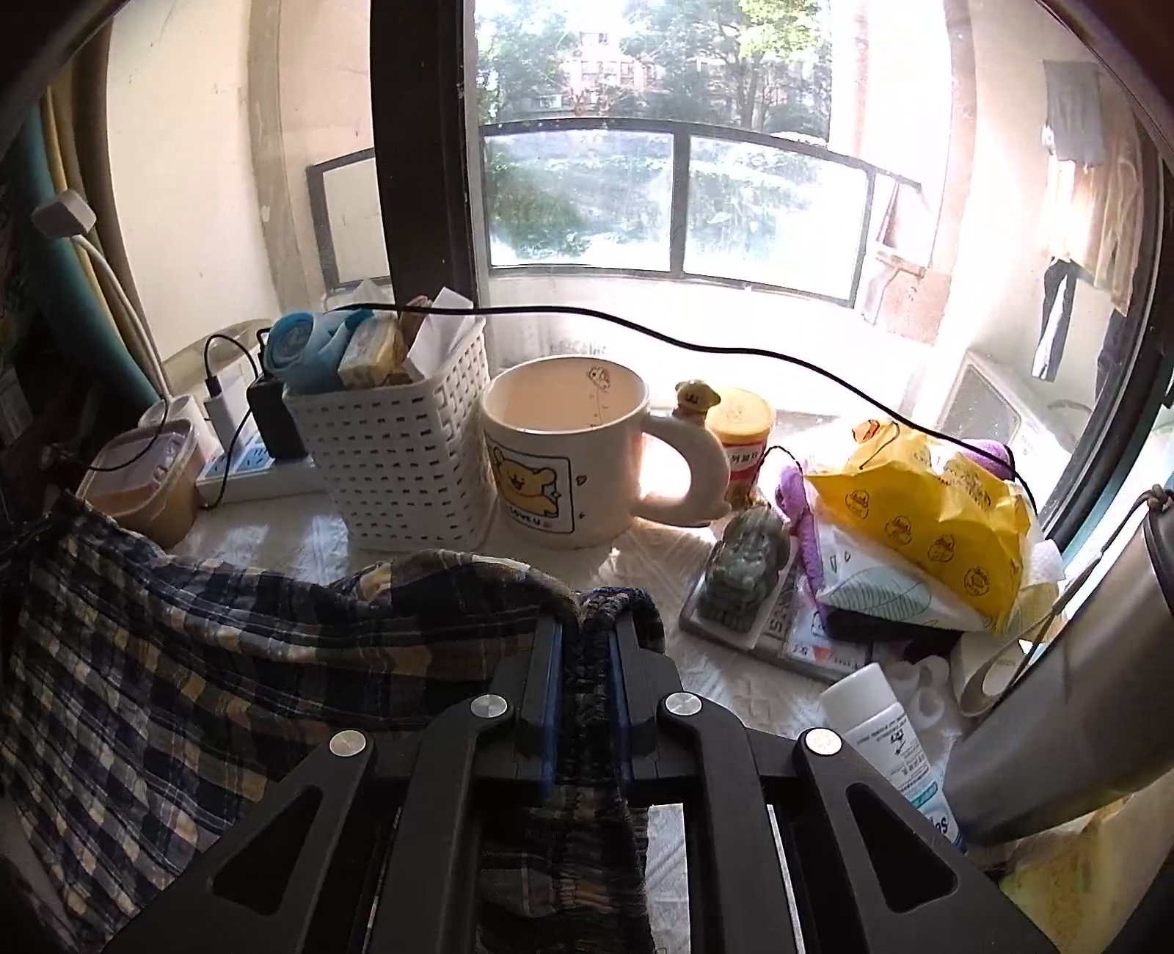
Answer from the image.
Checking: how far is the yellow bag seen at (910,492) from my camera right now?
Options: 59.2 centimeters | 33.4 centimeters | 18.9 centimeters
18.9 centimeters
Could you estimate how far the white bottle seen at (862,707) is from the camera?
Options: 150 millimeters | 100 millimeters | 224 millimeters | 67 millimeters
150 millimeters
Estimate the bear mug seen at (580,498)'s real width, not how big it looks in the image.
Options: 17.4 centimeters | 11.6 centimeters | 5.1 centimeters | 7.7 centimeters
11.6 centimeters
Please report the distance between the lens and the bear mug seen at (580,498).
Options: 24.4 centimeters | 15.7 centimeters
24.4 centimeters
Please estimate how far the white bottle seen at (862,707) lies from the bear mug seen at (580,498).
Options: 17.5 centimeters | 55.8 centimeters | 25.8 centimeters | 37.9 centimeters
17.5 centimeters
